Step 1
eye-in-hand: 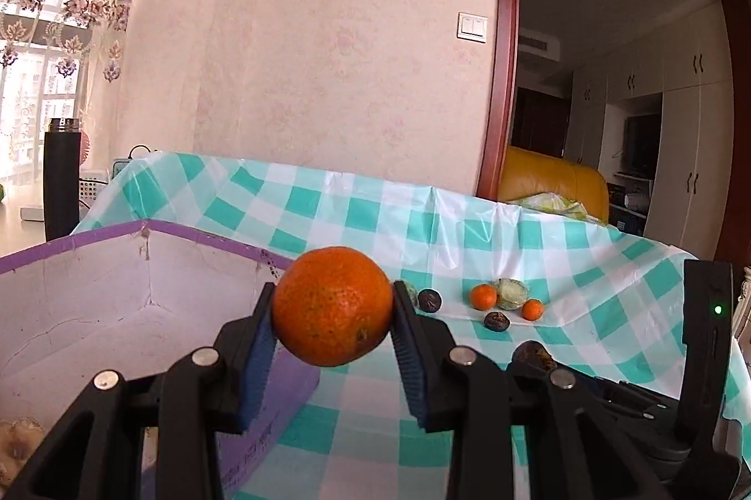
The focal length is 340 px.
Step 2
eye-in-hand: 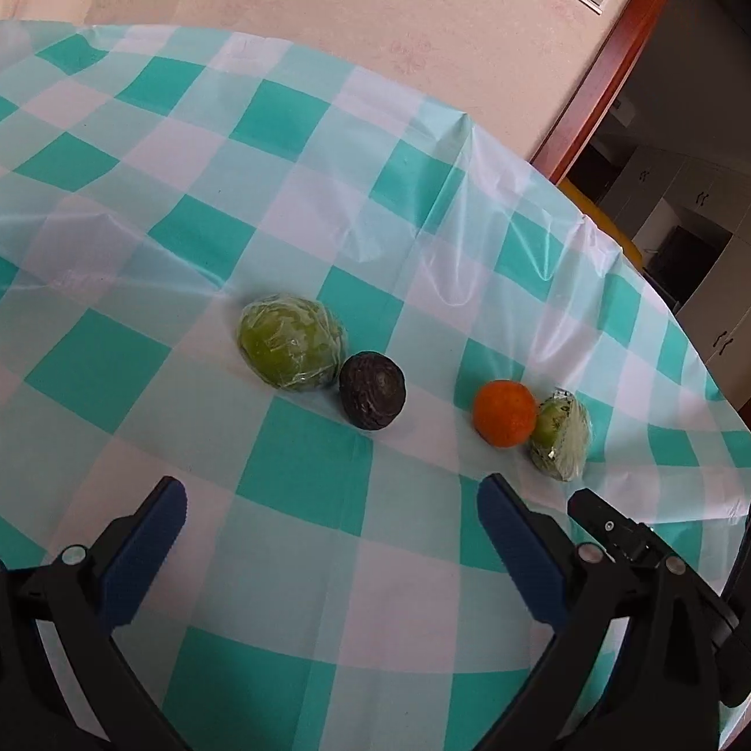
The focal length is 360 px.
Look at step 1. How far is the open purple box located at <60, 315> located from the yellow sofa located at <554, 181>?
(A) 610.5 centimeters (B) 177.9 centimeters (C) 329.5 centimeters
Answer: (B)
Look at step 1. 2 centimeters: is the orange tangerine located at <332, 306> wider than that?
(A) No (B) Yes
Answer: (B)
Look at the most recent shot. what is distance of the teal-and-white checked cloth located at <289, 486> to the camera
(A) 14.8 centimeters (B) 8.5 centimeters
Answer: (A)
